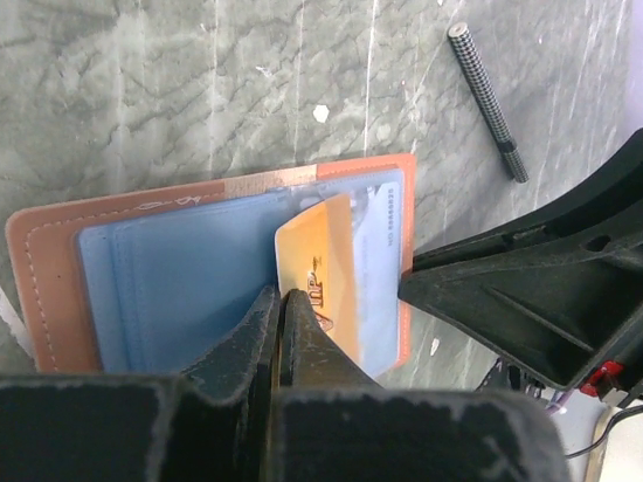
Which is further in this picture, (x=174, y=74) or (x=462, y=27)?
(x=462, y=27)

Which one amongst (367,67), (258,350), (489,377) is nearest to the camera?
(258,350)

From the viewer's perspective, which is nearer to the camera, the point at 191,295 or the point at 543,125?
the point at 191,295

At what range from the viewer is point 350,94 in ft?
0.592

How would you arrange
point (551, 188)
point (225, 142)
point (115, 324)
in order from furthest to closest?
1. point (551, 188)
2. point (225, 142)
3. point (115, 324)

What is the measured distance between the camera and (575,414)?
60.1cm

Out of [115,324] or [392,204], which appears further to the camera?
[392,204]

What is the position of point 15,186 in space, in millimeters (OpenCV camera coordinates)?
(-70, -12, 102)

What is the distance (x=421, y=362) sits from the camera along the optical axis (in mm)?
259

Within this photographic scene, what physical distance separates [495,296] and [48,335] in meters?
0.166

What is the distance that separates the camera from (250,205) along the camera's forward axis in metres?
0.148

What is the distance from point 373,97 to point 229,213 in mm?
86

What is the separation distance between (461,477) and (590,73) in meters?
0.469

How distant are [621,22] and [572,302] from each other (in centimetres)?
40.1

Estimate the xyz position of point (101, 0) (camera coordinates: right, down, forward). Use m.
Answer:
(-0.054, -0.058, 0.109)

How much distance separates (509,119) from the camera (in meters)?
0.294

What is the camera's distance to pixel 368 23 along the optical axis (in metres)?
0.182

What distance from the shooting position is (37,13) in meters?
0.100

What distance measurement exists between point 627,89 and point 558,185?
0.742 feet

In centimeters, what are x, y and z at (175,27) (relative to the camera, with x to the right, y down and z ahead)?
(-4.0, -5.9, 12.4)

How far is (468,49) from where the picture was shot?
22.8cm

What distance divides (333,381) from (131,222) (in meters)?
0.073

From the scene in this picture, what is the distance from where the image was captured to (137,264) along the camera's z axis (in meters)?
0.122
